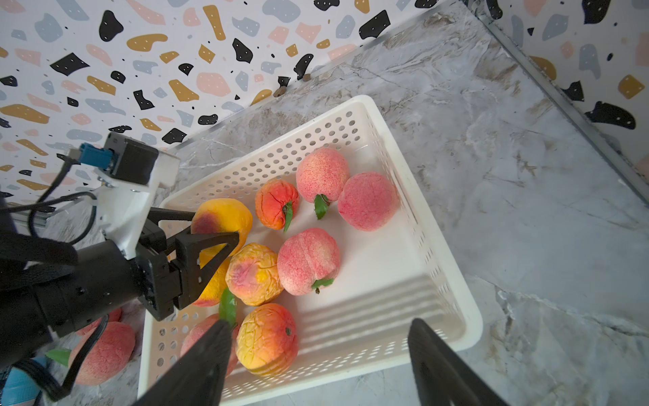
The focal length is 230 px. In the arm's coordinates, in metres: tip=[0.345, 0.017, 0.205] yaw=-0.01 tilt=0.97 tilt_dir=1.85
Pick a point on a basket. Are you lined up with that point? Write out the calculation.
Basket: pixel (400, 281)
Where the gripper would land if it went straight down: (385, 326)
Error right in the image ≈ 0.022 m
Error up in the image ≈ 0.043 m
Image right, in the arm's axes = (cos(yaw), sin(yaw)) = (cos(-0.01), sin(-0.01)) = (1.000, -0.010)
Image up, in the arm's axes = (-sin(yaw), cos(yaw)) = (0.010, 1.000)
Move = error right × image right + error up × image up = 0.022 × (1.000, -0.010) + 0.043 × (0.010, 1.000) = (0.022, 0.043) m
Target = tip + move = (0.345, 0.017) + (0.022, 0.043) = (0.367, 0.060) m
Length of the move = √(0.022² + 0.043²) = 0.048 m
Lined up (within 0.02 m)? 0.048 ≥ 0.02, so no
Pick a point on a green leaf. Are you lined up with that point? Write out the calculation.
Green leaf: pixel (321, 202)
Where the gripper would land if it went straight down: (385, 326)
Error right in the image ≈ -0.062 m
Error up in the image ≈ 0.135 m
Image right, in the arm's axes = (cos(yaw), sin(yaw)) = (cos(-0.01), sin(-0.01)) = (1.000, -0.010)
Image up, in the arm's axes = (-sin(yaw), cos(yaw)) = (0.010, 1.000)
Move = error right × image right + error up × image up = -0.062 × (1.000, -0.010) + 0.135 × (0.010, 1.000) = (-0.061, 0.136) m
Target = tip + move = (0.345, 0.017) + (-0.061, 0.136) = (0.284, 0.153) m
Length of the move = √((-0.061)² + 0.136²) = 0.149 m
Lined up (within 0.02 m)? 0.149 ≥ 0.02, so no
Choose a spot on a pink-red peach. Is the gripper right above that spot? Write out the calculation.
Pink-red peach: pixel (309, 252)
Where the gripper would land if it went straight down: (385, 326)
Error right in the image ≈ -0.063 m
Error up in the image ≈ 0.065 m
Image right, in the arm's axes = (cos(yaw), sin(yaw)) = (cos(-0.01), sin(-0.01)) = (1.000, -0.010)
Image up, in the arm's axes = (-sin(yaw), cos(yaw)) = (0.010, 1.000)
Move = error right × image right + error up × image up = -0.063 × (1.000, -0.010) + 0.065 × (0.010, 1.000) = (-0.062, 0.066) m
Target = tip + move = (0.345, 0.017) + (-0.062, 0.066) = (0.283, 0.083) m
Length of the move = √((-0.062)² + 0.066²) = 0.091 m
Lined up (within 0.02 m)? 0.091 ≥ 0.02, so no
